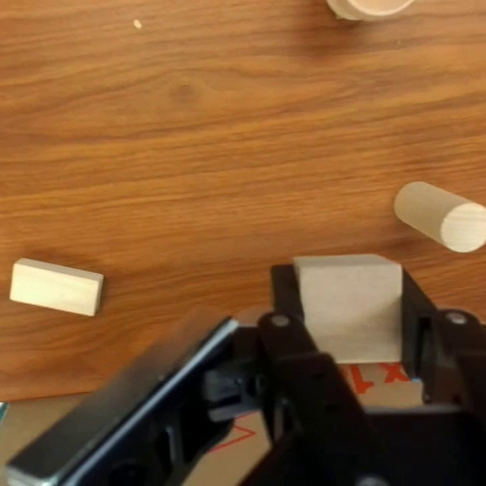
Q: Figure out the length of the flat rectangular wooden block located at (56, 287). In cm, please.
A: 7 cm
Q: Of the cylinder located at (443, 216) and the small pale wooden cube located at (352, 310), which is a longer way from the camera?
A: the cylinder
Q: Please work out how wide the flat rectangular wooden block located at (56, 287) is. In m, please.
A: 0.03 m
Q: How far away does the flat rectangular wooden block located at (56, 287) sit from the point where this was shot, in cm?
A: 36 cm
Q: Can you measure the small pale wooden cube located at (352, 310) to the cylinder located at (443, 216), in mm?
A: 169 mm
